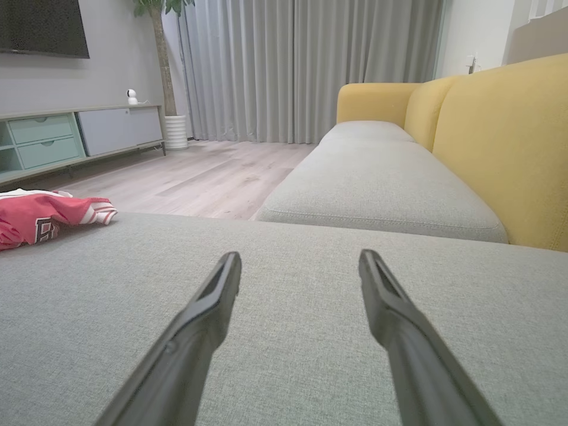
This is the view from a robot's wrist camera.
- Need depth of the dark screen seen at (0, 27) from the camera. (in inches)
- Roughly 73.2 in from the viewpoint.
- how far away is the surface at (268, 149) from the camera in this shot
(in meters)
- Estimated at 3.417 m.
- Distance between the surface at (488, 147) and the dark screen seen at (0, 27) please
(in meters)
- 2.748 m
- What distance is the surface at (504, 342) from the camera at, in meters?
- Estimated at 0.229 m.
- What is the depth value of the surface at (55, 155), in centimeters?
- That's 202.1 cm.
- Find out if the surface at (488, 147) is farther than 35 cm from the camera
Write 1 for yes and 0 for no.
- 1
